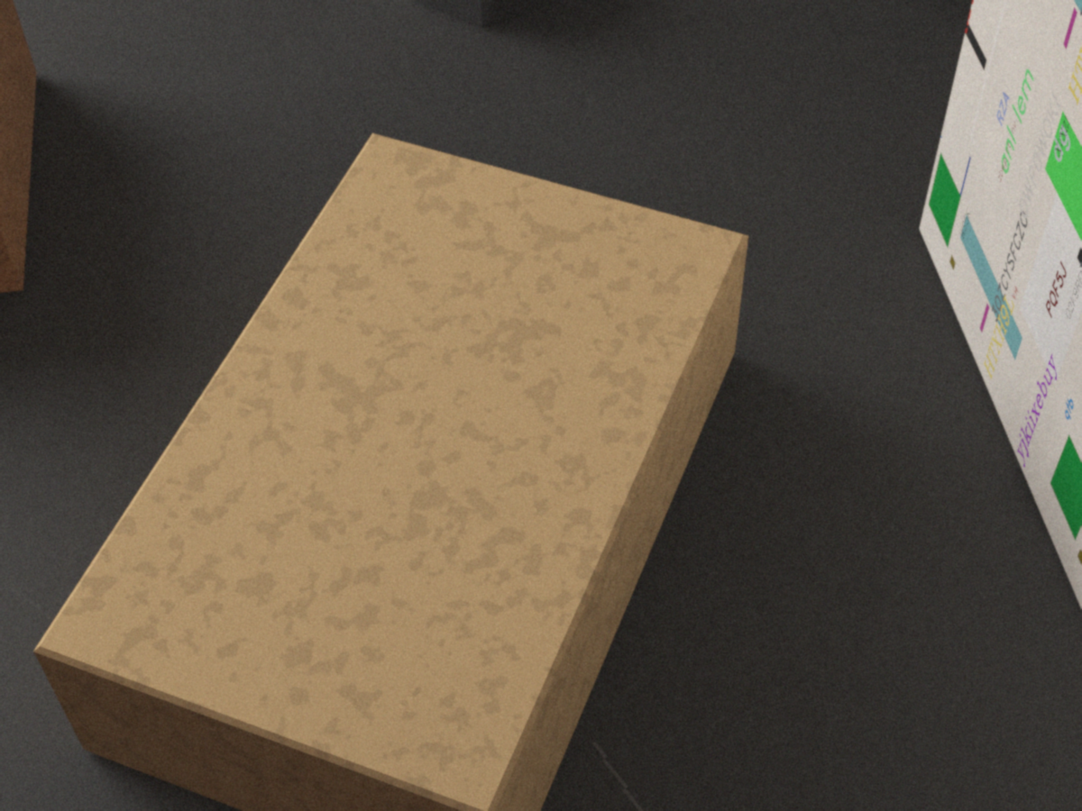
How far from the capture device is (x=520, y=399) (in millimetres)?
269

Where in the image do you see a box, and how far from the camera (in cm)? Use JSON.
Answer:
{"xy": [407, 498], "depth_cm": 25.8}

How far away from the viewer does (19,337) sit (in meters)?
0.322

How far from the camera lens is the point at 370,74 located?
1.200 feet

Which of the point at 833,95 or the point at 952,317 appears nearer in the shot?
the point at 952,317

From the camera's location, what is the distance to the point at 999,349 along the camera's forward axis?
301 mm

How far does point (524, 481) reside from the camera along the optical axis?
0.260m

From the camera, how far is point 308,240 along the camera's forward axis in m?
0.291

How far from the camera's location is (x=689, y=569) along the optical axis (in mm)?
288

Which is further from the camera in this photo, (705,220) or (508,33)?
(508,33)

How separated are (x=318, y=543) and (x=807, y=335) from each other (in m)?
0.112

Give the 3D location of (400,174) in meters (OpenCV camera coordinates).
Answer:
(-0.025, -0.041, 0.301)

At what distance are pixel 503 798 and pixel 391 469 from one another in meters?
0.056

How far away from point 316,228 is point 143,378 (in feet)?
0.161

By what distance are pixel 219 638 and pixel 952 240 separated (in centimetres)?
15.7

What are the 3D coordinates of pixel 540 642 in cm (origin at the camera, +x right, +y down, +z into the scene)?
(0.0, 3.4, 24.3)

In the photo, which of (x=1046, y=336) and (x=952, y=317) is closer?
(x=1046, y=336)

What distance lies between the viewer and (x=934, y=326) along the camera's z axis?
0.320 meters
